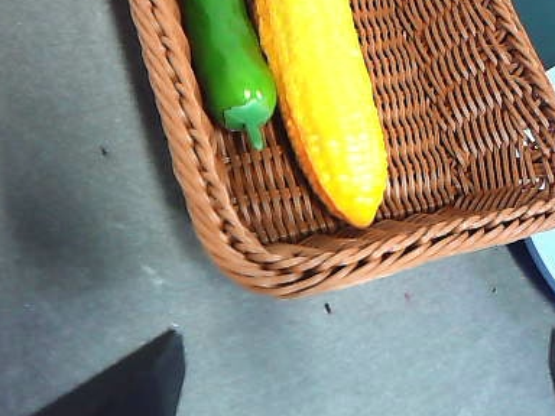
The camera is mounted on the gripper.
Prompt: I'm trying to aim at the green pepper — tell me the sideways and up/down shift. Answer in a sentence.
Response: To center the green pepper on the tool axis, the gripper moves 7.2 centimetres left and 4.0 centimetres up.

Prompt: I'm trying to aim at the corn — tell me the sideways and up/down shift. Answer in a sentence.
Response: To center the corn on the tool axis, the gripper moves 2.3 centimetres left and 0.9 centimetres up.

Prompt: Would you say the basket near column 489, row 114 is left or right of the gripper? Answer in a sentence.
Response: The side of the gripper that the basket is on is the right.

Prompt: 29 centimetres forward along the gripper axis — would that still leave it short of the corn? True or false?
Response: False

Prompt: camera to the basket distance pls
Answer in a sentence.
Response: The distance between the camera and the basket comes out to 35.7 centimetres.

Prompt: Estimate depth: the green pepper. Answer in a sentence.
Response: The distance between the lens and the green pepper is 30.9 centimetres.

